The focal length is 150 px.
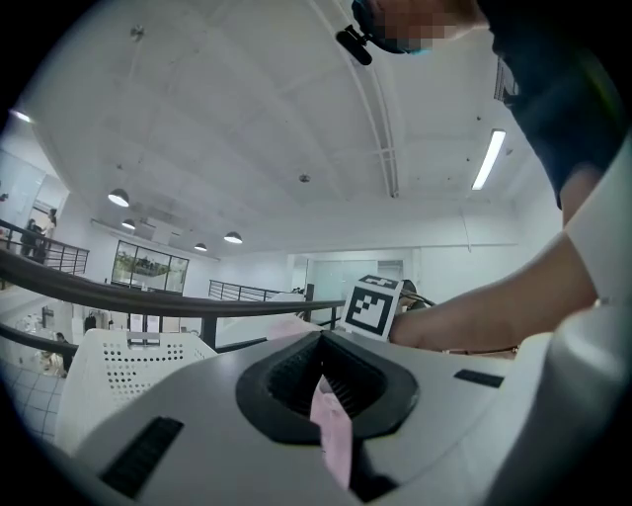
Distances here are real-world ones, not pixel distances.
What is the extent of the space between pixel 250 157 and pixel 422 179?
143.19 inches

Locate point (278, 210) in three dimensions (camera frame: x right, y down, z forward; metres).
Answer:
(-1.265, -1.407, 4.676)

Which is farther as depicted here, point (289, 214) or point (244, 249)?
point (244, 249)

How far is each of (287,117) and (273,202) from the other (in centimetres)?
260.5

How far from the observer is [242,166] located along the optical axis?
9.419 ft

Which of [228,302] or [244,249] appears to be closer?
[228,302]

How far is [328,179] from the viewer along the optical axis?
10.176 ft

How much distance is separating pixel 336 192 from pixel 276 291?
134.93 inches

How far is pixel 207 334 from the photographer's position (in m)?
0.51

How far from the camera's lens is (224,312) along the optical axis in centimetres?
57.2

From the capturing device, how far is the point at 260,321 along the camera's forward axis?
2.38 metres

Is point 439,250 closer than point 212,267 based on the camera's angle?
Yes

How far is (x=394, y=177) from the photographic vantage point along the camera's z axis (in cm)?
257.5

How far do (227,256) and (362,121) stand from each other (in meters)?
6.88

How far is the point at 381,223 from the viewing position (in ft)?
10.53

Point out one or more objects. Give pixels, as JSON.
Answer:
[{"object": "garment", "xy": [334, 430]}, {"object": "basket", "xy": [118, 370]}]

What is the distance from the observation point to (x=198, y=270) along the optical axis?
6.18 meters

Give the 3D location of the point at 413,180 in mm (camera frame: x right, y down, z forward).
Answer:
(2038, -1575, 2673)
